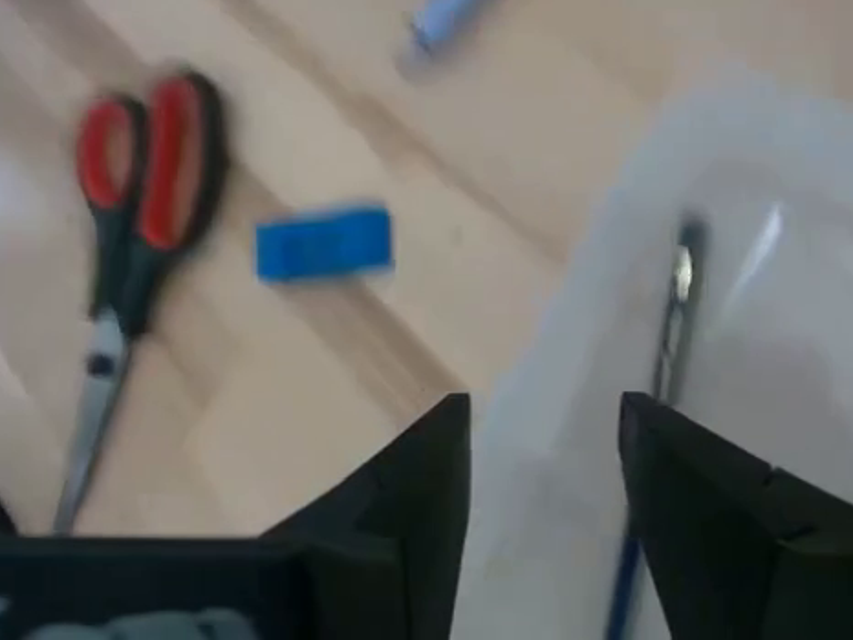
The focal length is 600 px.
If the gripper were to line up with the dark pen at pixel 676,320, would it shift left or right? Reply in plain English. To line up with the dark pen at pixel 676,320, the gripper must shift right.
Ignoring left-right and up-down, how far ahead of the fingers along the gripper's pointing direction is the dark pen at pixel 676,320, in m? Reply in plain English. The gripper's remaining advance to be level with the dark pen at pixel 676,320 is 0.046 m.
